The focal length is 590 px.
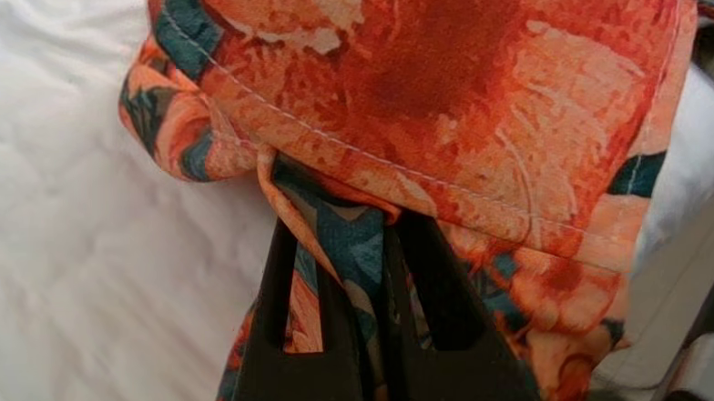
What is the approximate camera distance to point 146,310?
43.4 cm

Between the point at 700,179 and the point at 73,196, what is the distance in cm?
56.9

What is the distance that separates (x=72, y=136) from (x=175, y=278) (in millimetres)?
139

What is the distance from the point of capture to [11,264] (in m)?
0.411

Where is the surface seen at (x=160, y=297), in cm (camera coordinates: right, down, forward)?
(-15.1, 7.5, 44.0)

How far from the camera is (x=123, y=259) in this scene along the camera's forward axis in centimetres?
44.0

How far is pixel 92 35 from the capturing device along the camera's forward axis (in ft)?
1.524

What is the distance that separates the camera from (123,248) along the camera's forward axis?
1.449 ft

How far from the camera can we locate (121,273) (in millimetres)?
438

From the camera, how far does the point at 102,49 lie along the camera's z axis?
464 millimetres

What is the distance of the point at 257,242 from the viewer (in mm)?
470

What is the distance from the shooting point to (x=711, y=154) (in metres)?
0.601

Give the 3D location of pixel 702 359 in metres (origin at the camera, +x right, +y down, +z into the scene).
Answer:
(0.260, 0.121, 0.475)

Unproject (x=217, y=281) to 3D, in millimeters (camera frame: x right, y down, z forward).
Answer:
(-109, 63, 453)

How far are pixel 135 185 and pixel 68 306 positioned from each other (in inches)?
4.13
